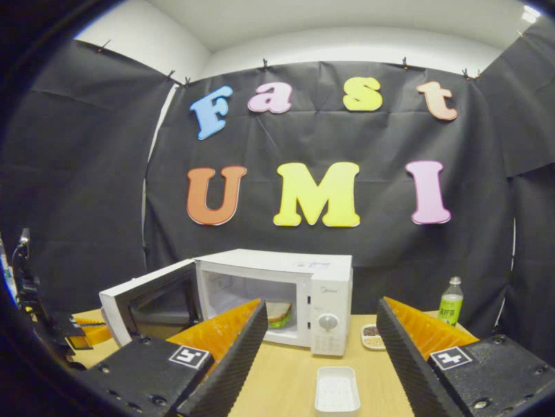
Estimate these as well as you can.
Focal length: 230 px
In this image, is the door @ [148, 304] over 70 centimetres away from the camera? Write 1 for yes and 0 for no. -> 0
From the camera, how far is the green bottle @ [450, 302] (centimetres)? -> 40.5 centimetres.
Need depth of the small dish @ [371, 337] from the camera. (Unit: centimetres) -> That's 48.4 centimetres.
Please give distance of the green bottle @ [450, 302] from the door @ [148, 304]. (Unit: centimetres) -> I'd say 73.3 centimetres.
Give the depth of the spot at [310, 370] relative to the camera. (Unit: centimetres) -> About 37.1 centimetres from the camera.
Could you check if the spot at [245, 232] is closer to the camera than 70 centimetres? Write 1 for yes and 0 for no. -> 0
